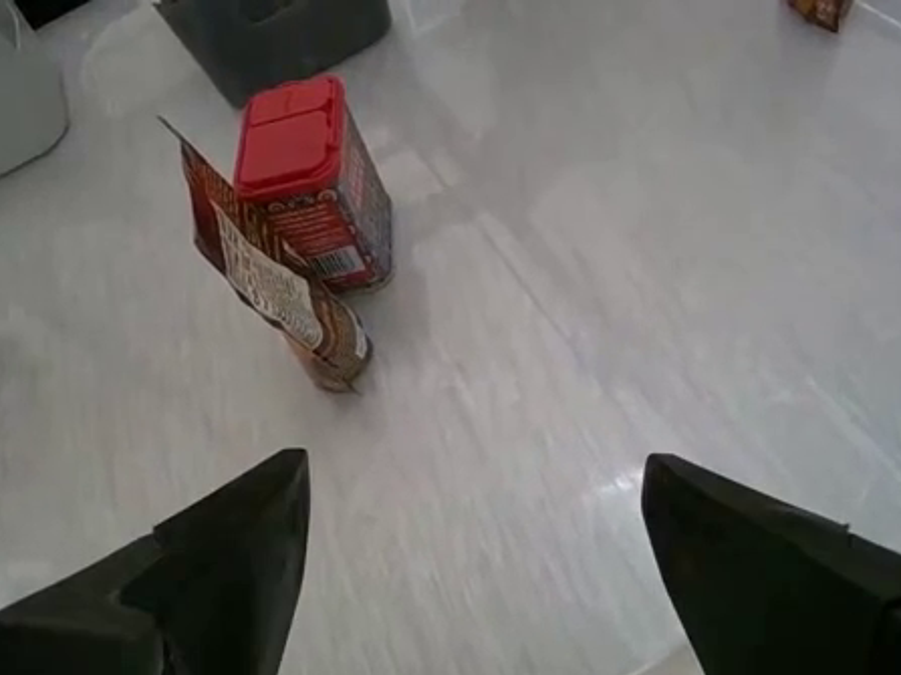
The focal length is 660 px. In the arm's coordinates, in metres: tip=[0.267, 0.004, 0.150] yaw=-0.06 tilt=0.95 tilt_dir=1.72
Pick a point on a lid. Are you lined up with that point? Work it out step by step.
Lid: at (293, 123)
Where the gripper would land, going straight down: (568, 636)
Offset right in the picture ≈ -0.084 m
Offset up in the picture ≈ 0.195 m
Picture right, in the arm's axes = (cos(yaw), sin(yaw)) = (cos(-0.06), sin(-0.06)) = (0.998, -0.060)
Picture up, in the arm's axes = (-sin(yaw), cos(yaw)) = (0.060, 0.998)
Move = offset right * picture right + offset up * picture up = -0.084 * (0.998, -0.060) + 0.195 * (0.060, 0.998) = (-0.072, 0.200) m
Goal = tip + move = (0.267, 0.004) + (-0.072, 0.200) = (0.195, 0.204) m
Distance to move = sqrt((-0.072)^2 + 0.200^2) = 0.213 m
Lined up (within 0.02 m)? 0.213 >= 0.02, so no
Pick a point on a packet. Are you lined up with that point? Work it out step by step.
Packet: at (271, 275)
Where the gripper would land, going straight down: (568, 636)
Offset right in the picture ≈ -0.094 m
Offset up in the picture ≈ 0.127 m
Picture right, in the arm's axes = (cos(yaw), sin(yaw)) = (cos(-0.06), sin(-0.06)) = (0.998, -0.060)
Picture up, in the arm's axes = (-sin(yaw), cos(yaw)) = (0.060, 0.998)
Move = offset right * picture right + offset up * picture up = -0.094 * (0.998, -0.060) + 0.127 * (0.060, 0.998) = (-0.086, 0.132) m
Goal = tip + move = (0.267, 0.004) + (-0.086, 0.132) = (0.181, 0.136) m
Distance to move = sqrt((-0.086)^2 + 0.132^2) = 0.158 m
Lined up (within 0.02 m)? 0.158 >= 0.02, so no
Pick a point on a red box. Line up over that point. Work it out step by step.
Red box: at (305, 170)
Where the gripper would land, going straight down: (568, 636)
Offset right in the picture ≈ -0.076 m
Offset up in the picture ≈ 0.166 m
Picture right, in the arm's axes = (cos(yaw), sin(yaw)) = (cos(-0.06), sin(-0.06)) = (0.998, -0.060)
Picture up, in the arm's axes = (-sin(yaw), cos(yaw)) = (0.060, 0.998)
Move = offset right * picture right + offset up * picture up = -0.076 * (0.998, -0.060) + 0.166 * (0.060, 0.998) = (-0.066, 0.170) m
Goal = tip + move = (0.267, 0.004) + (-0.066, 0.170) = (0.201, 0.174) m
Distance to move = sqrt((-0.066)^2 + 0.170^2) = 0.182 m
Lined up before moving (within 0.02 m)? 0.182 >= 0.02, so no
